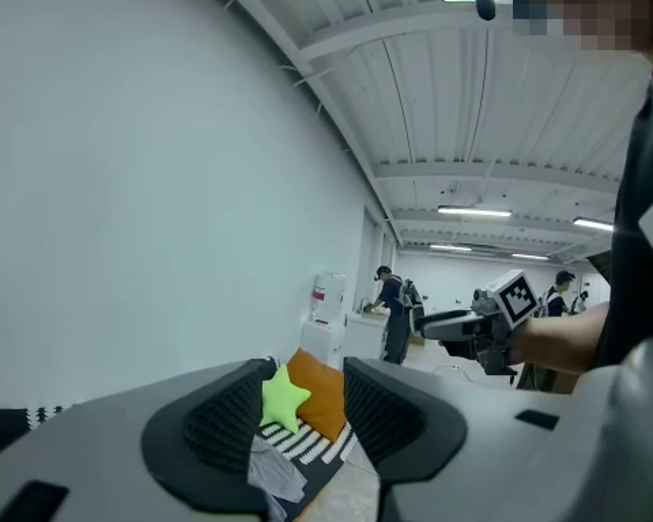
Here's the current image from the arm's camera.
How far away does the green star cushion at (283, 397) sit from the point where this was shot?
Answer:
The green star cushion at (283, 397) sits about 1022 mm away.
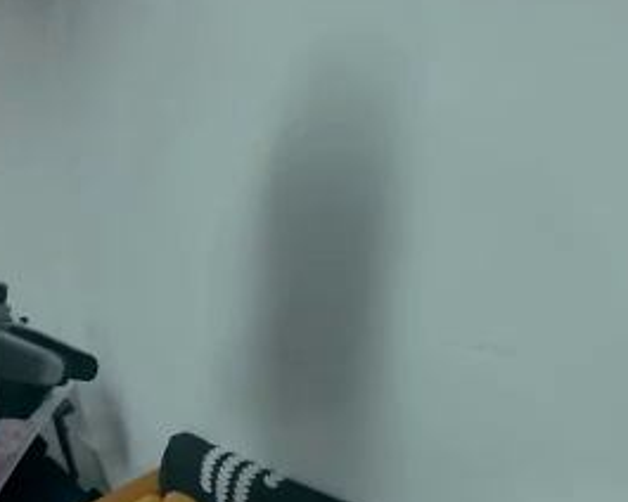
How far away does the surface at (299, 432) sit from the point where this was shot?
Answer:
The surface at (299, 432) sits about 674 mm away.
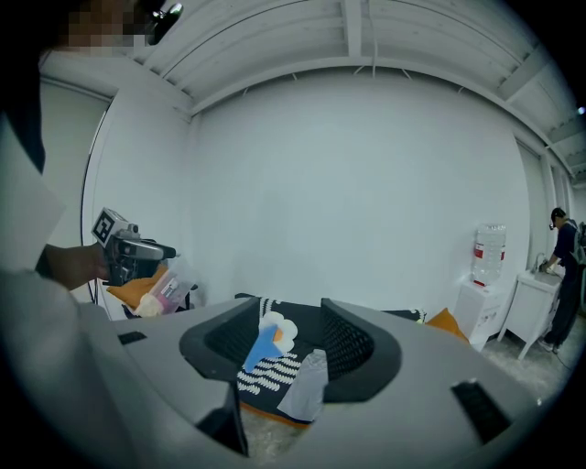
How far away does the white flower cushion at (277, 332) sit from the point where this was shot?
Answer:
The white flower cushion at (277, 332) sits about 884 mm away.
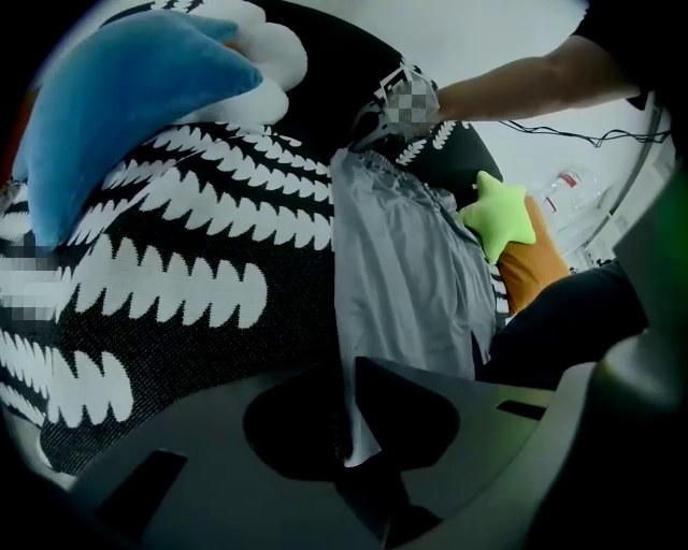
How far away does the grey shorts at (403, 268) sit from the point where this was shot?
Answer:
The grey shorts at (403, 268) sits about 205 mm away.
